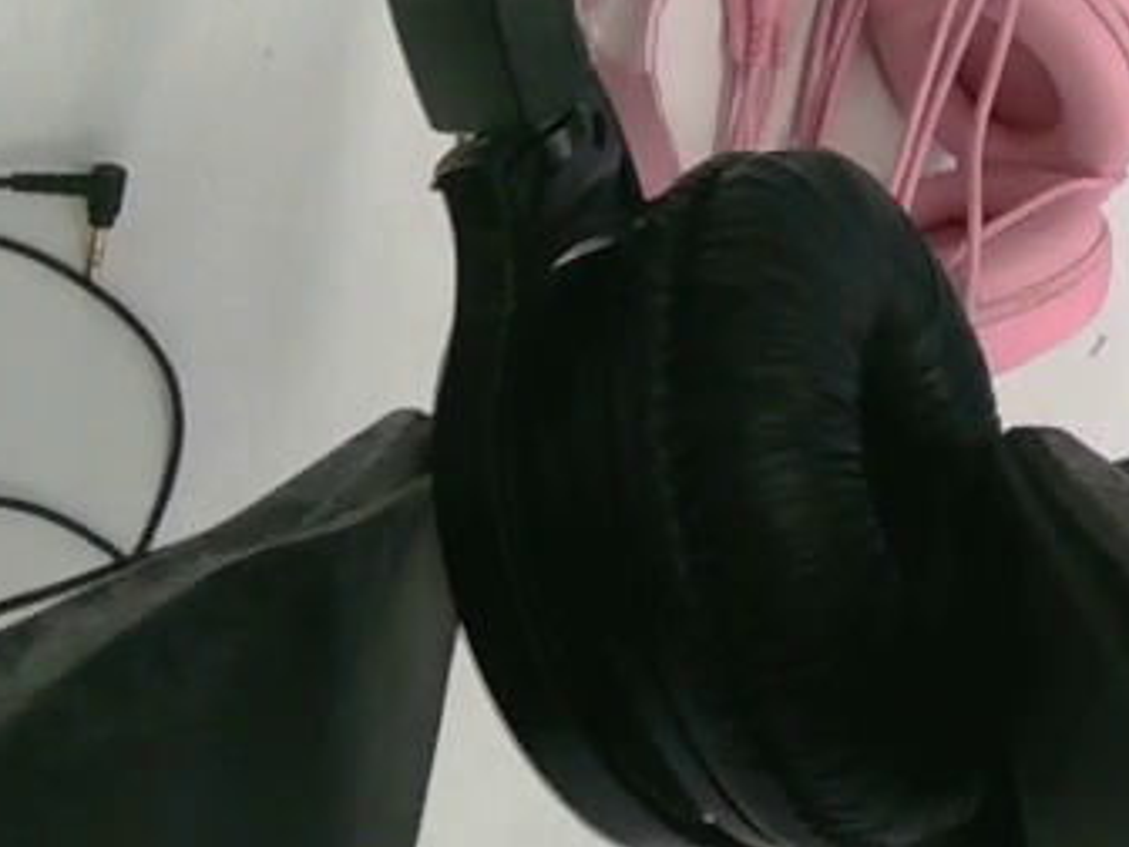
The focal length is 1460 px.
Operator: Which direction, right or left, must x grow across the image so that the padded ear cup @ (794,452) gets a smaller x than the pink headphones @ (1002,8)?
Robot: Right
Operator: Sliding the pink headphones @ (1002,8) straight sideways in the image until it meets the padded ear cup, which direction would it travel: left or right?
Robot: Left
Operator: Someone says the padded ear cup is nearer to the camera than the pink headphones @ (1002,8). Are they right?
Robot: Yes
